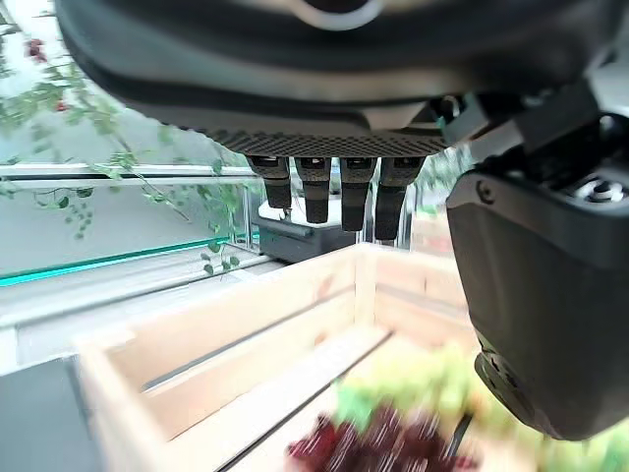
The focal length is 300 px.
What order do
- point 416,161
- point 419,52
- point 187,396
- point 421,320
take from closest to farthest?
point 419,52 → point 416,161 → point 187,396 → point 421,320

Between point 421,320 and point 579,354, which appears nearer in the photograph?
point 579,354

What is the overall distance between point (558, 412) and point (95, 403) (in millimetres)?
276

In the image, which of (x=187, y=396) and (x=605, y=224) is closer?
(x=605, y=224)

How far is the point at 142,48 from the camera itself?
0.153 ft

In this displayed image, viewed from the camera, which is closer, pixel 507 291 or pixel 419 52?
pixel 419 52

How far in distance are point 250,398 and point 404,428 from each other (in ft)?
0.54

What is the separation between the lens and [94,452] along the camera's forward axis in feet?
0.86

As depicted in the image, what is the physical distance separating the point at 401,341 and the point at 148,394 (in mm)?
299

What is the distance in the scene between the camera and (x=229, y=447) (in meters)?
0.26

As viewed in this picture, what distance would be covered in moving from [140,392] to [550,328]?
1.011 ft

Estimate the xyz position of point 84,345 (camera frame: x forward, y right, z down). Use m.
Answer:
(0.236, -0.197, 0.080)

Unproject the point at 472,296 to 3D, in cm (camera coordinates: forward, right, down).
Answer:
(8.9, 4.2, 1.5)

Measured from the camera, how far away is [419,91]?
52 mm

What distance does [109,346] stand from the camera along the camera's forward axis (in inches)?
9.32

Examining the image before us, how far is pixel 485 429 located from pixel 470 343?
0.398ft

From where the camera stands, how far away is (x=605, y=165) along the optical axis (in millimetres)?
53

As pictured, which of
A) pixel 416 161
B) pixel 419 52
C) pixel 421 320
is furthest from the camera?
pixel 421 320

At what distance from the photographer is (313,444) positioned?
0.23 m

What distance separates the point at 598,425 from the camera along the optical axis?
7.1cm

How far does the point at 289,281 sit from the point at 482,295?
0.991ft

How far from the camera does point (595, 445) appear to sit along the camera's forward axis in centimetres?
21.8

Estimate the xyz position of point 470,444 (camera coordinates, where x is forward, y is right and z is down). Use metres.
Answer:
(0.254, 0.119, 0.170)
